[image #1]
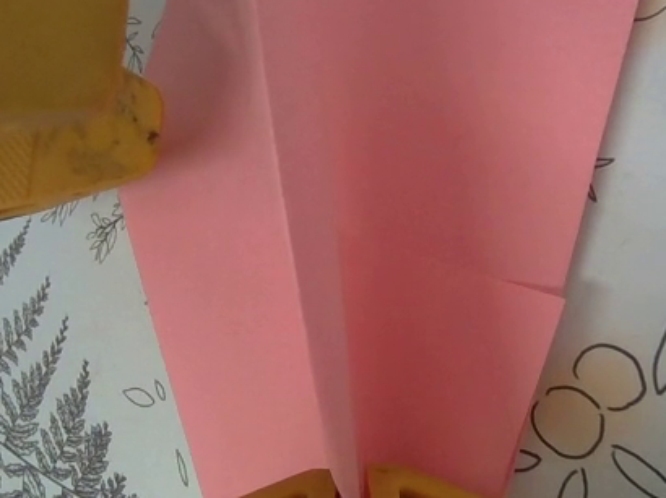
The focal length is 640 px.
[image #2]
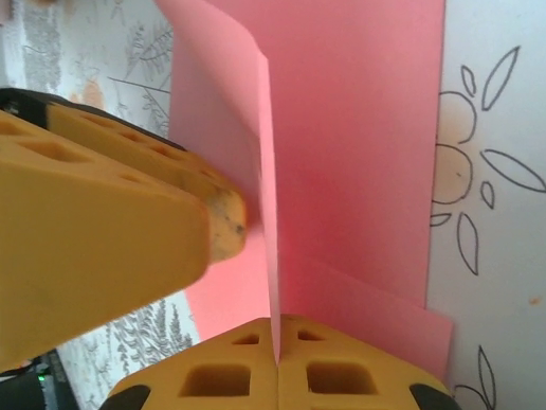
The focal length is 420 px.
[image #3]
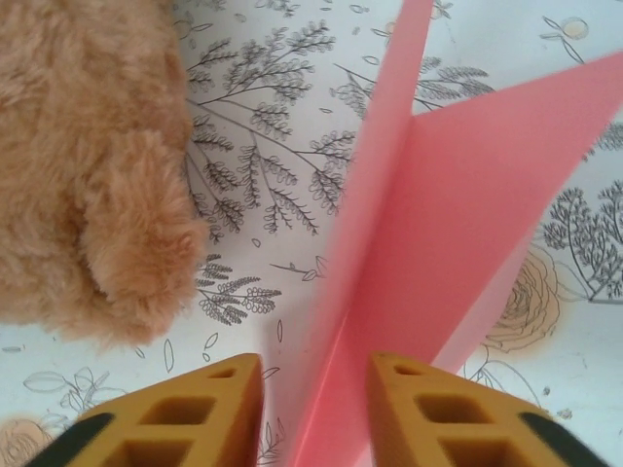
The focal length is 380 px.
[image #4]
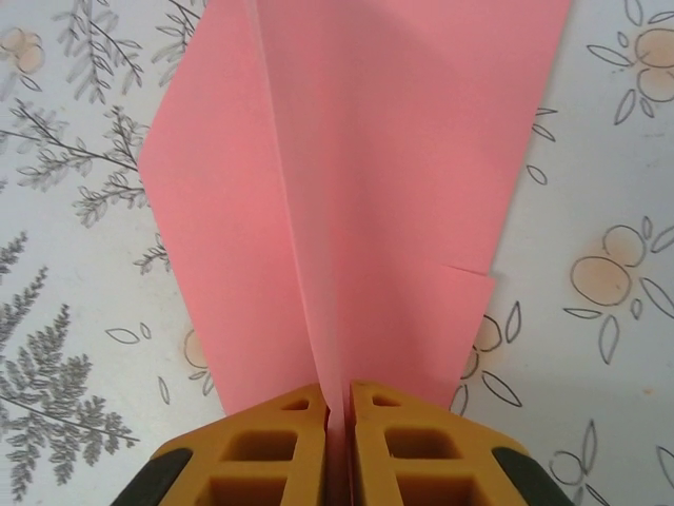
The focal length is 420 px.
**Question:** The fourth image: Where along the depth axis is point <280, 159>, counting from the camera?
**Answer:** 0.108 meters.

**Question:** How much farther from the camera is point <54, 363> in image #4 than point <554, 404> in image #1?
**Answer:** 0.023 meters.

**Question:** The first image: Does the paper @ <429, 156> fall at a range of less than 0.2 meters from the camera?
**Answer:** Yes.

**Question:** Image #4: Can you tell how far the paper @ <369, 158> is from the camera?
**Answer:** 0.104 meters.

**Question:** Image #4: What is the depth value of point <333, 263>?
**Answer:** 0.100 meters.

